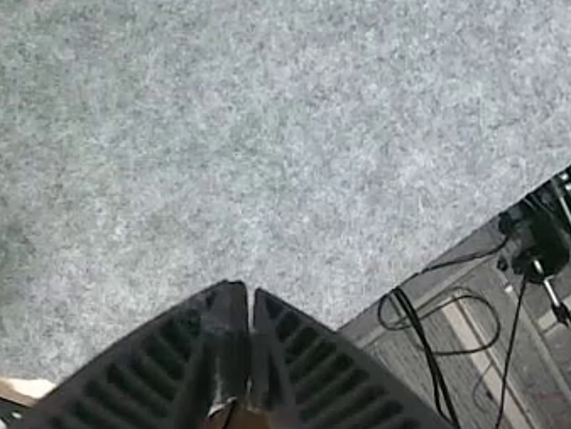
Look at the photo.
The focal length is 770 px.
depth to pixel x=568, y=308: 115.2 centimetres
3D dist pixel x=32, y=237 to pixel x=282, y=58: 10.2 centimetres
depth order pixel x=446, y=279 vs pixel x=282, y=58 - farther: pixel x=446, y=279
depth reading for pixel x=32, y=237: 25.1 centimetres
